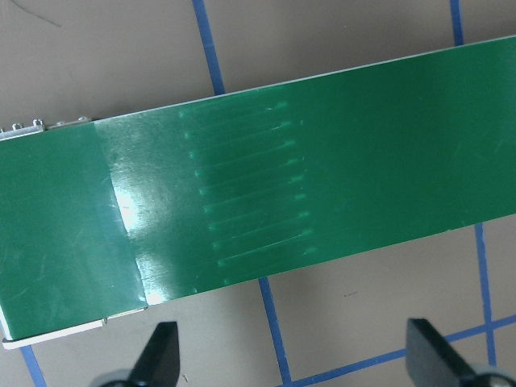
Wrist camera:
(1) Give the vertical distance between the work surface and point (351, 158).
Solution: approx. 6.8 centimeters
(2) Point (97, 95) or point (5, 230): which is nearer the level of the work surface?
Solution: point (97, 95)
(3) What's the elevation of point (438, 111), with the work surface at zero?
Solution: approx. 6.7 centimeters
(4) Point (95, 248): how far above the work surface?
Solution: approx. 6.9 centimeters
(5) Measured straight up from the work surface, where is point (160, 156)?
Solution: approx. 6.7 centimeters
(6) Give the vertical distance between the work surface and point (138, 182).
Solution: approx. 6.8 centimeters
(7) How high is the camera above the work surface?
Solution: approx. 36.1 centimeters
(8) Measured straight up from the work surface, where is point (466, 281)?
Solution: approx. 0.0 centimeters
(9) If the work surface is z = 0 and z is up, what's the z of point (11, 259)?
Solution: approx. 6.9 centimeters
